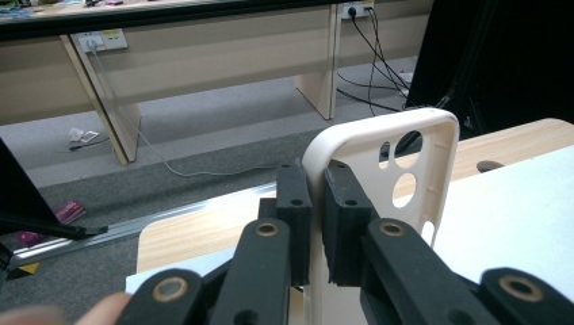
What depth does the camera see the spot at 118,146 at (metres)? 1.548 m
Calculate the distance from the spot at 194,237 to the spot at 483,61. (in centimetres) 140.8 cm
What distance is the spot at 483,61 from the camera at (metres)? 1.256 m
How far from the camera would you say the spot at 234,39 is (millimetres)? 1438 mm
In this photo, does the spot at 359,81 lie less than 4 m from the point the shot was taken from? yes
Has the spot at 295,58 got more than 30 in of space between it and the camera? yes
